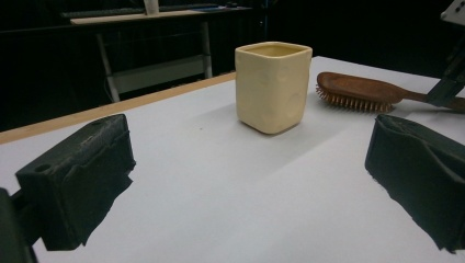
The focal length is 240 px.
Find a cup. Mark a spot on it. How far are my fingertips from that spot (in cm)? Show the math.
Where the fingertips would meet: at (243, 121), depth ≈ 10.8 cm
Cup: at (272, 63), depth ≈ 27.9 cm
Forward = object depth − fingertip depth = 27.9 − 10.8 = 17.1 cm
Right of the fingertips ≈ 4.2 cm
Down from the fingertips ≈ -7.6 cm
Straight-line distance = √(forward² + right² + down²) = √(17.1² + 4.2² + (-7.6)²) = 19.2 cm
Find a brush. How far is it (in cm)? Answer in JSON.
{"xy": [359, 93], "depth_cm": 38.0}
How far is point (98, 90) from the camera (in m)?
1.690
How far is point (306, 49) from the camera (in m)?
0.315
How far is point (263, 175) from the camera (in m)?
0.267
